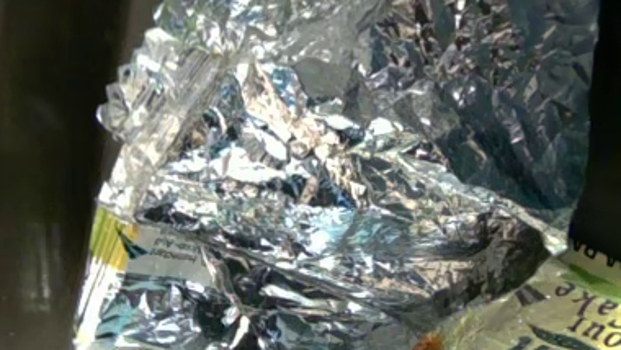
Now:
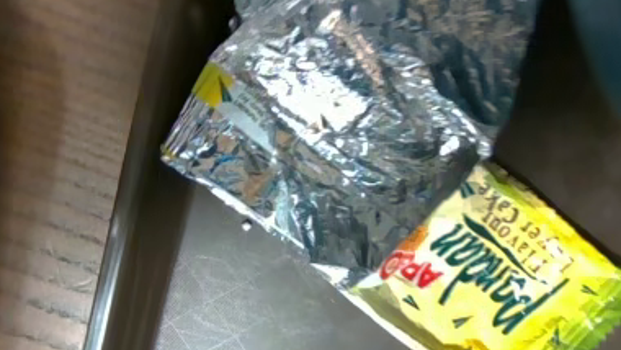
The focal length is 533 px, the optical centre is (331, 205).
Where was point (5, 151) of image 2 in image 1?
out of view
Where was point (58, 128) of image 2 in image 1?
out of view
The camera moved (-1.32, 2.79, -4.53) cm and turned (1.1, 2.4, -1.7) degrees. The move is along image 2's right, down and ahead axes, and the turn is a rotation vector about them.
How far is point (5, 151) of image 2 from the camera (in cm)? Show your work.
Match in image 1: out of view, so can't triangulate
Depth ≈ 12.8 cm
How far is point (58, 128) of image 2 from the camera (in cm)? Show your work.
Match in image 1: out of view, so can't triangulate
Depth ≈ 12.8 cm
